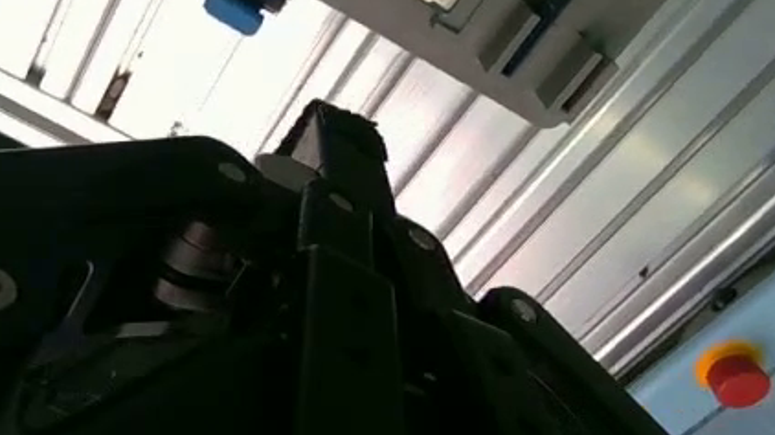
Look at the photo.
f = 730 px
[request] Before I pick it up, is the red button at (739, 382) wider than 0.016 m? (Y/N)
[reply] Y
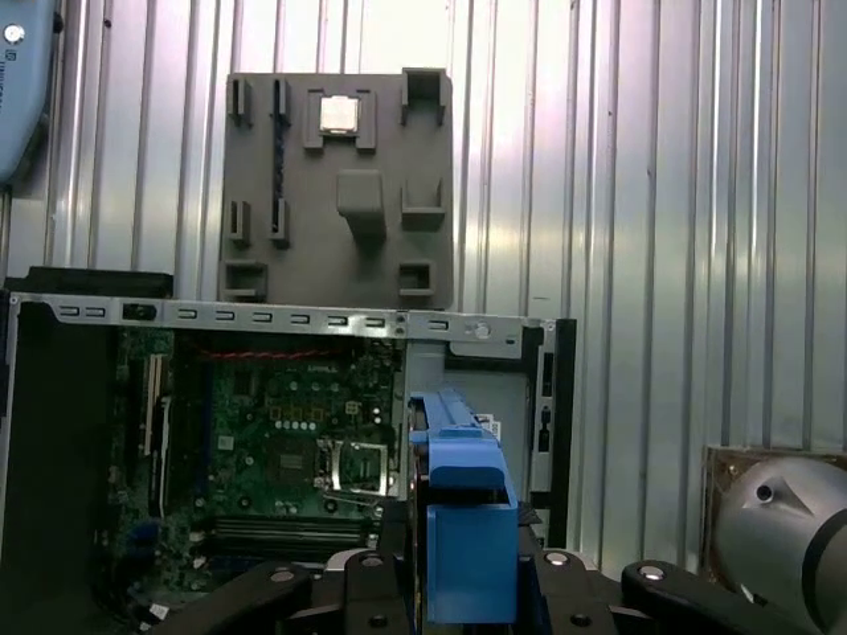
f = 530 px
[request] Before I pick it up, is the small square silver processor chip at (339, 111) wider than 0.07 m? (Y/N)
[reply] N
